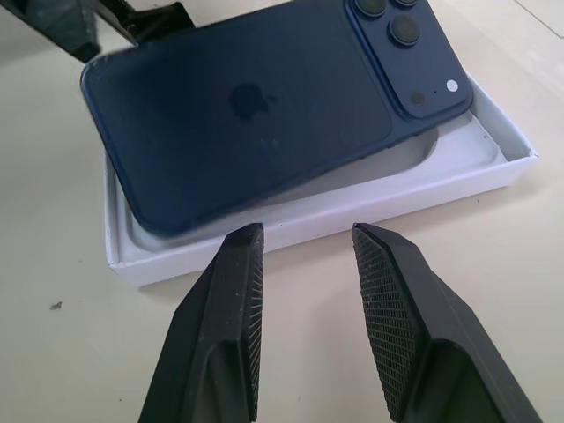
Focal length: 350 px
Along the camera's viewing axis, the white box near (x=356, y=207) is 13.4 centimetres out.
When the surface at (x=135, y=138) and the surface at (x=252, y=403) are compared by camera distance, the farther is the surface at (x=135, y=138).
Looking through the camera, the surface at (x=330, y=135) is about 14.6 centimetres away.
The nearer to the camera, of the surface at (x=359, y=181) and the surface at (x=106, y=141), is the surface at (x=106, y=141).
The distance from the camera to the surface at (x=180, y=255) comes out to 13.0 centimetres.
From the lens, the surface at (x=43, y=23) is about 13.5 centimetres away.
